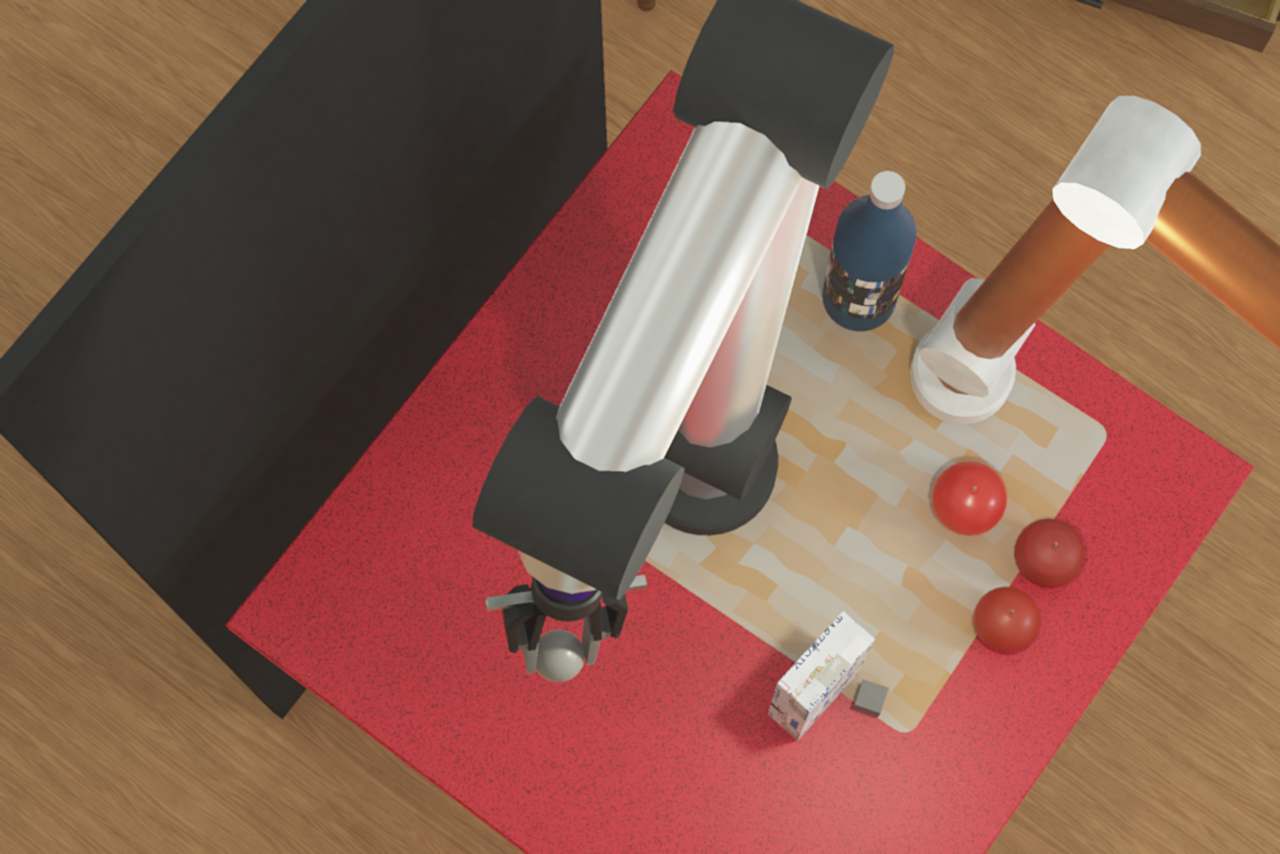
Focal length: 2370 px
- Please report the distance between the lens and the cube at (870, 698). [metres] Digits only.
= 2.27
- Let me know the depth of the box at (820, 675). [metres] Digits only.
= 2.13
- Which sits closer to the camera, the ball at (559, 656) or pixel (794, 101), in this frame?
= pixel (794, 101)
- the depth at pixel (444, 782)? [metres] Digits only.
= 2.28
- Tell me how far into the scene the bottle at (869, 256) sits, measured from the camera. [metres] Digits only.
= 2.21
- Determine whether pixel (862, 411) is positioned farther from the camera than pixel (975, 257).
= nope
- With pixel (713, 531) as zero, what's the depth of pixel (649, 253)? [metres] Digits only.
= -0.68
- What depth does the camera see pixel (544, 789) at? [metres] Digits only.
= 2.28
